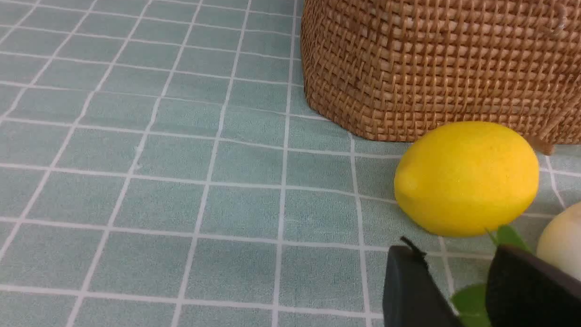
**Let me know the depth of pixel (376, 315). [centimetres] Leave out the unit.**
21.8

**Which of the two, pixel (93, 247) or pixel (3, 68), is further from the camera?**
pixel (3, 68)

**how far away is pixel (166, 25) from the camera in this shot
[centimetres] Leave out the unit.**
39.3

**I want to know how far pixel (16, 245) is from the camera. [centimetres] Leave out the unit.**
22.5

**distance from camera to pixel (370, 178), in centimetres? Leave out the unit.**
28.5

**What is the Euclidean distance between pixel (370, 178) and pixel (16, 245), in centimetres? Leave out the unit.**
20.9

